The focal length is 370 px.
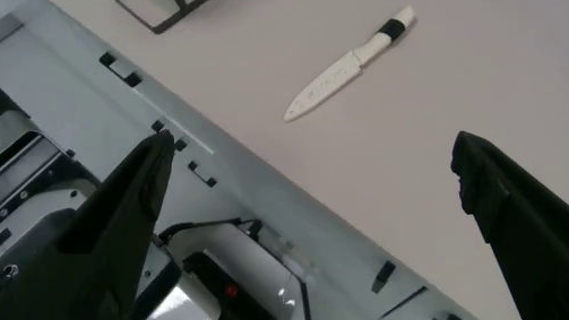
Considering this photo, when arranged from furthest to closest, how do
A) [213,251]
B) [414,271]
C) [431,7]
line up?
[213,251]
[431,7]
[414,271]

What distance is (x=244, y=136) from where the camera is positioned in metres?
0.397

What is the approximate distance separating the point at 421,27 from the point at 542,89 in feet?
0.452

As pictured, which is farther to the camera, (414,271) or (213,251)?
(213,251)

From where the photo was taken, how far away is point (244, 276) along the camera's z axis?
0.946 m

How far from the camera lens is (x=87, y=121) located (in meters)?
1.457

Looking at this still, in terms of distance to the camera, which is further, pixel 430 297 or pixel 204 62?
pixel 204 62

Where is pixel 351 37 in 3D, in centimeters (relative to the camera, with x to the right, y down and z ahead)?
(7.6, -14.0, 41.9)

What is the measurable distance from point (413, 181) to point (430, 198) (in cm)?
2.1

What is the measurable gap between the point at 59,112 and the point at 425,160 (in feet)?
5.156

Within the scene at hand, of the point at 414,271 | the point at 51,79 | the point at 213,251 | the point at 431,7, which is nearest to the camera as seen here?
the point at 414,271

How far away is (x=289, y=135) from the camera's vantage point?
38.8 centimetres

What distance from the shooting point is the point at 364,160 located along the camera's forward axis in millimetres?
362

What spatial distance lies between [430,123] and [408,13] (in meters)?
0.134

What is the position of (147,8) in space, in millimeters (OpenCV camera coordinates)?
(-187, -207, 500)

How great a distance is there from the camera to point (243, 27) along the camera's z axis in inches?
17.89

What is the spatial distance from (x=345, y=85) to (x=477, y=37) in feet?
0.494

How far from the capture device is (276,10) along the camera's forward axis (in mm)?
455

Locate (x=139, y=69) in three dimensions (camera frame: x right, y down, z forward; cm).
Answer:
(-18.6, -11.6, 47.2)

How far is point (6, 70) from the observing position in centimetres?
164.5

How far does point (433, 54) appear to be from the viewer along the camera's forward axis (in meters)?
0.391

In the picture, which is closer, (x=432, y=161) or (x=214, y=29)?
(x=432, y=161)

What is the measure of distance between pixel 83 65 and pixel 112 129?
0.386 meters
